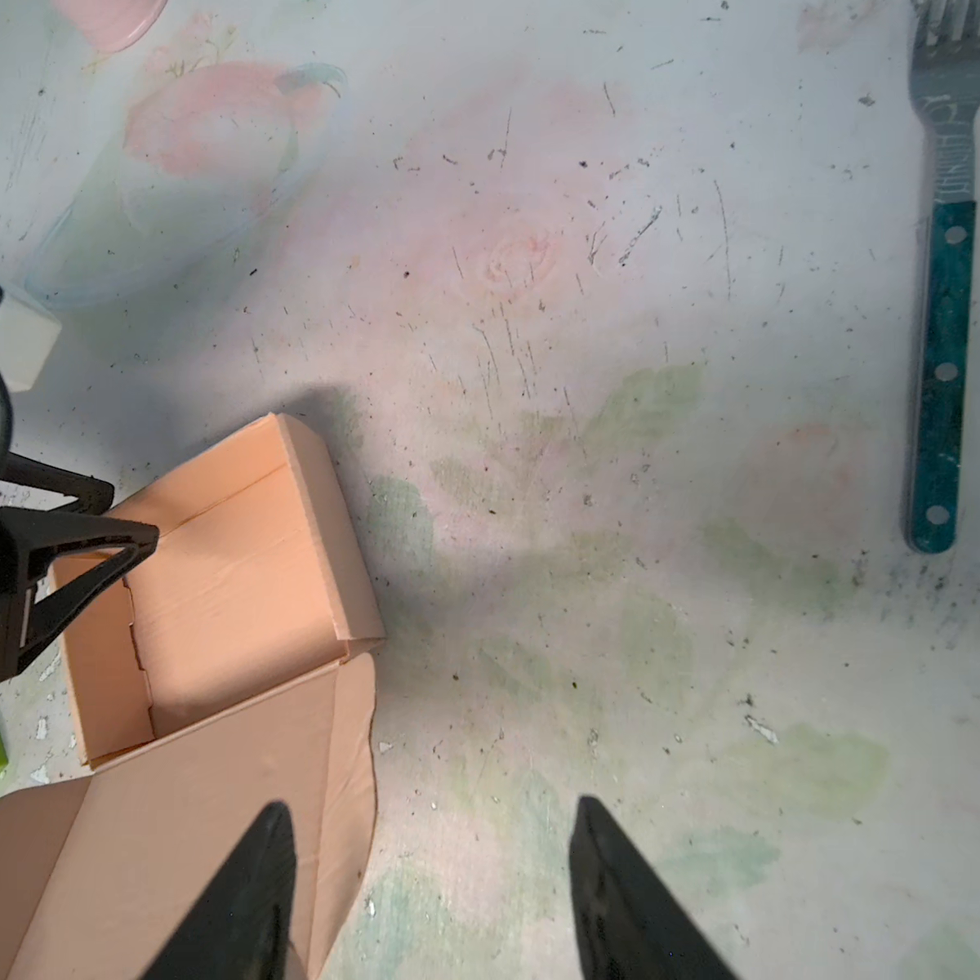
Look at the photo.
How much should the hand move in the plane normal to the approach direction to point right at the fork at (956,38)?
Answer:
Aligning the claw with the fork at (956,38) in the gripper's frame takes 20.5 cm to the right and 14.4 cm up.
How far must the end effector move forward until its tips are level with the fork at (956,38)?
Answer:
To be level with the fork at (956,38), the gripper must still advance 20.0 cm.
